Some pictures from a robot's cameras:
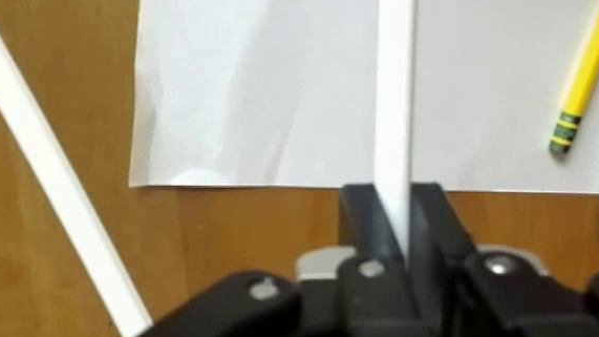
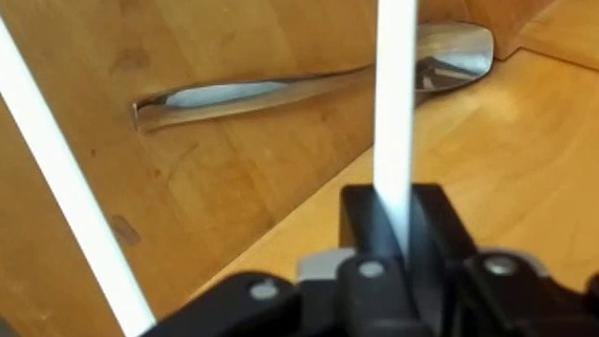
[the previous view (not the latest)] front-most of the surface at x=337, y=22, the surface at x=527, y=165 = surface at x=337, y=22
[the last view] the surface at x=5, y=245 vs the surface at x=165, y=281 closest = surface at x=5, y=245
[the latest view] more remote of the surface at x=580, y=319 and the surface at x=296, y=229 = surface at x=296, y=229
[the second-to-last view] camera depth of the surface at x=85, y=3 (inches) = 8.6
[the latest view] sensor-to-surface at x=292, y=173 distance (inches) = 16.0
